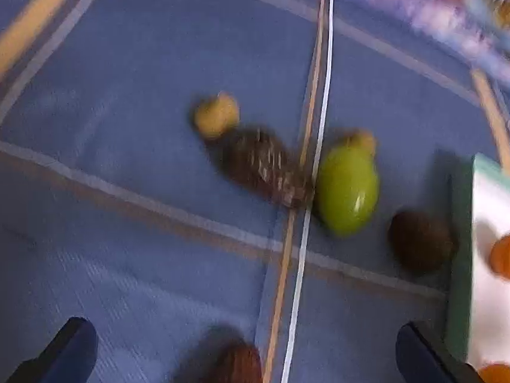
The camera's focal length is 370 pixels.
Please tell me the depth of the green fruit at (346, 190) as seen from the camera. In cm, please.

Maybe 19.2 cm.

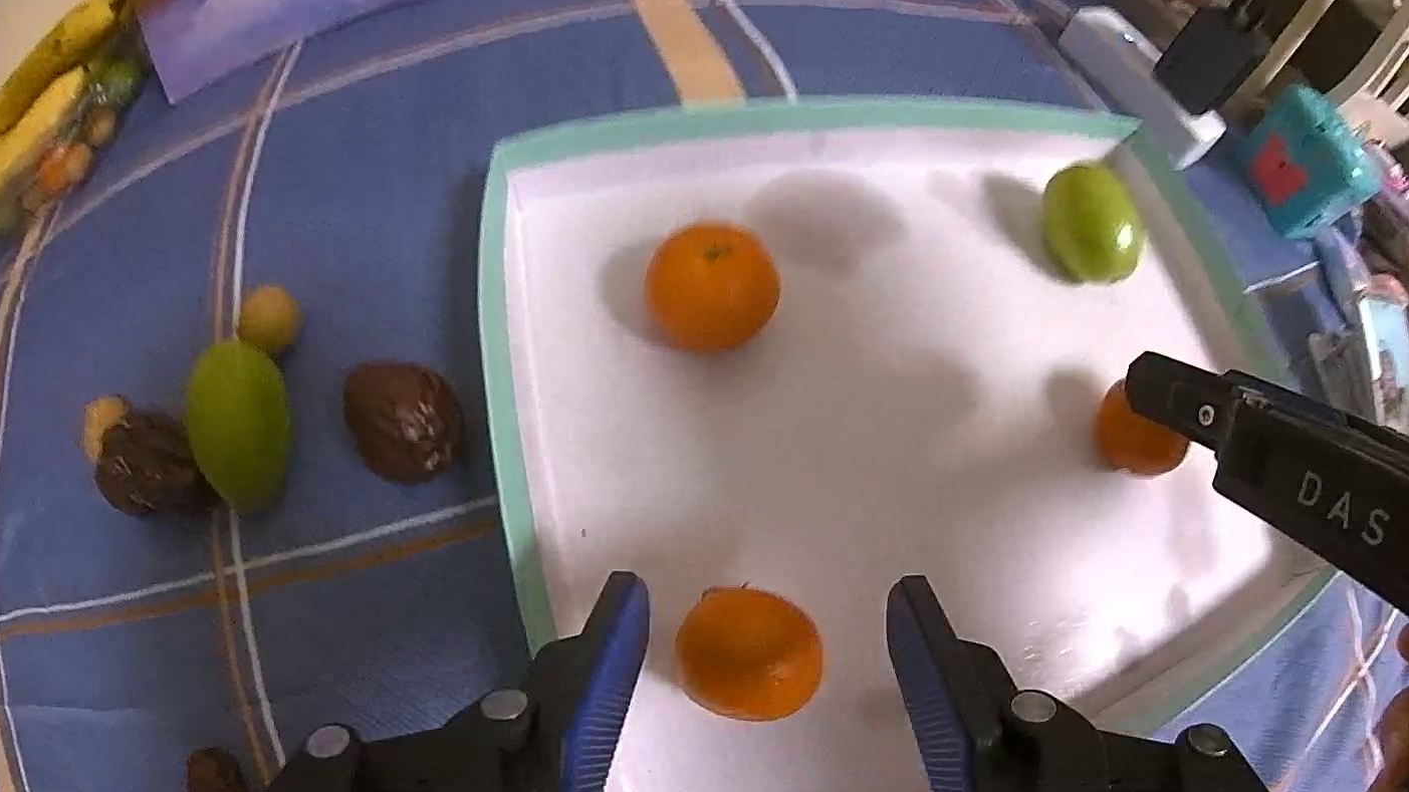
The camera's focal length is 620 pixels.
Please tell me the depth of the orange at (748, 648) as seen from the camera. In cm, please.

Maybe 13.0 cm.

